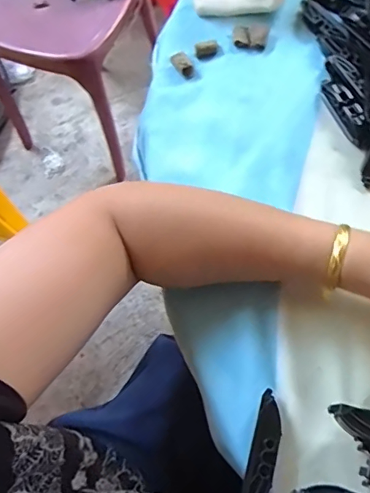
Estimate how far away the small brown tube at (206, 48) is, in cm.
48.2
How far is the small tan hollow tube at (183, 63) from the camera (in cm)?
47.6
